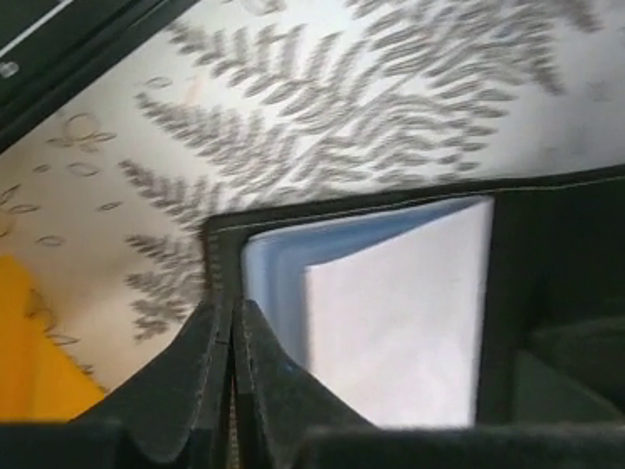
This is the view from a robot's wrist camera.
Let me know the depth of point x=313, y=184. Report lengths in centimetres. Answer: 18.5 centimetres
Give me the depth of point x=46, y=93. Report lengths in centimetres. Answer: 13.4 centimetres
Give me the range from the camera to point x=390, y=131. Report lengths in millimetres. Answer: 186 millimetres
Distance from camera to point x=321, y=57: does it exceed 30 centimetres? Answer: No
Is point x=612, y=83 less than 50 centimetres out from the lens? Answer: Yes
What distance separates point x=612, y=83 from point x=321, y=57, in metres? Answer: 0.090 metres
